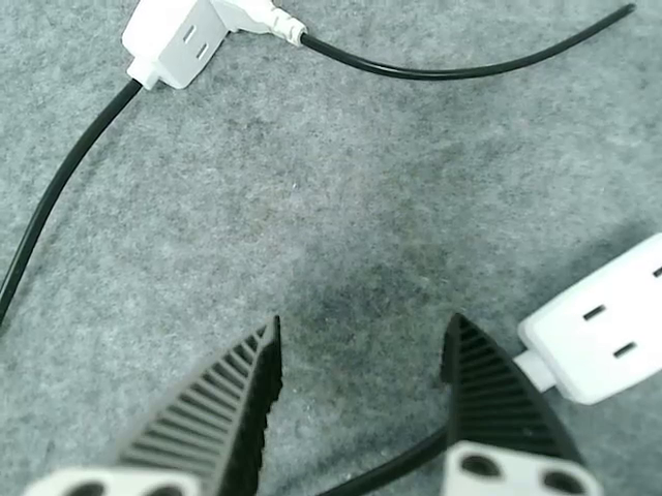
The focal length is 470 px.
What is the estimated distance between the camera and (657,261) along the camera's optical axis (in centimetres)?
13.1

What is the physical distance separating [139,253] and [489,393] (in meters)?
0.14

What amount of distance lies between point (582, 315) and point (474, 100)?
0.270 ft

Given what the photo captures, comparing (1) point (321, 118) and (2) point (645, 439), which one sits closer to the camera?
(2) point (645, 439)

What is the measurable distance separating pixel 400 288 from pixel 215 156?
8.7cm

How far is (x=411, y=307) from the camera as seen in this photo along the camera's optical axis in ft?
0.52

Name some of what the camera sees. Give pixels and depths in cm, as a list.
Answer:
- white outlet socket [606,331]: 13.2 cm

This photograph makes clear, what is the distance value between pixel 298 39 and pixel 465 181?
8.2 cm

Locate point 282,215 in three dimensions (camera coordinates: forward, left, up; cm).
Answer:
(16.8, 1.6, 1.2)

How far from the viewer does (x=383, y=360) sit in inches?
6.02

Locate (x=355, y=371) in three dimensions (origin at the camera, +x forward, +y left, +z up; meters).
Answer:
(0.154, -0.009, -0.040)

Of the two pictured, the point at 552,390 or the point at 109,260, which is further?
the point at 109,260

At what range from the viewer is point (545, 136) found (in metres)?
0.16

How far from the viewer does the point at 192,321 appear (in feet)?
0.55

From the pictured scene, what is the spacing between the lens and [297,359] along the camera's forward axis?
0.16 meters

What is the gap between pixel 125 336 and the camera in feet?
0.57

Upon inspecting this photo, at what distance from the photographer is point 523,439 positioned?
0.08 m
